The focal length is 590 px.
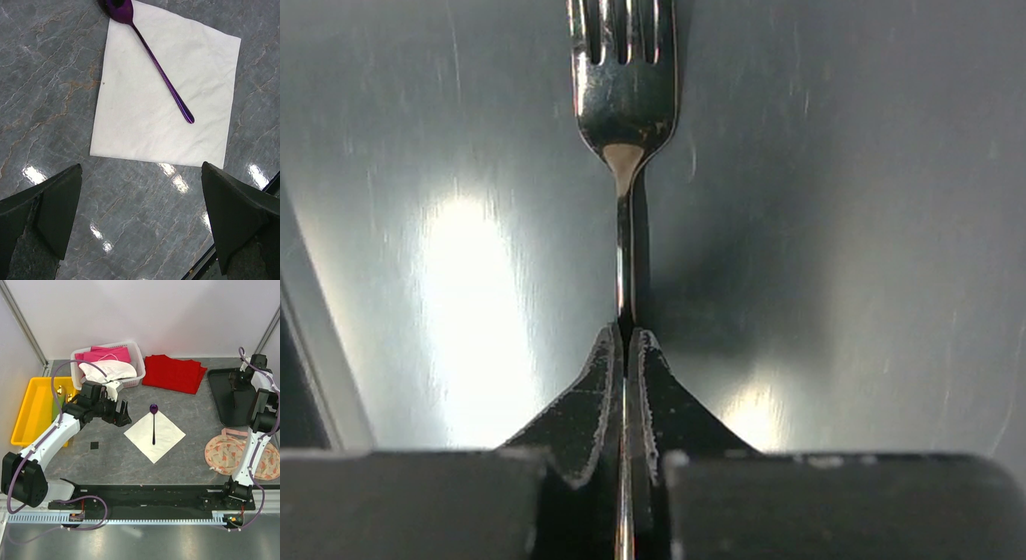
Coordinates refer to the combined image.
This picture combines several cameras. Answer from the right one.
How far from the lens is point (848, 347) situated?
0.493 ft

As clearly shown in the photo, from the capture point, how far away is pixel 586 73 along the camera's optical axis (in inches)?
5.20

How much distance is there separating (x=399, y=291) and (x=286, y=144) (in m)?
0.048

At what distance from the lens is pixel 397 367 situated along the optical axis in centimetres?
16.7

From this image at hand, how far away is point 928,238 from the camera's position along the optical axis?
0.458ft

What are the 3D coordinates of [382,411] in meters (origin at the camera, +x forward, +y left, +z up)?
(0.172, 0.080, -0.039)

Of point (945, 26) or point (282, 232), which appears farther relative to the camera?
point (282, 232)

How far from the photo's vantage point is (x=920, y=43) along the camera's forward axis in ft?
0.417

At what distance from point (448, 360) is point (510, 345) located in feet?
0.063

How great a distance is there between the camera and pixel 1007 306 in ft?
0.467

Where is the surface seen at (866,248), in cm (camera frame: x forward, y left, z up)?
(14.2, -5.1, 0.7)

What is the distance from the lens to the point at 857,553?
0.103 feet

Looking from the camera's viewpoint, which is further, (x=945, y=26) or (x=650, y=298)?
(x=650, y=298)

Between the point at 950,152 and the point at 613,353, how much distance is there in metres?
0.088

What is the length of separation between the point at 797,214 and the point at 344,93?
0.117 meters

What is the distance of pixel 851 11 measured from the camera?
0.416 feet

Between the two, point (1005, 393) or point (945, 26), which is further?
point (1005, 393)
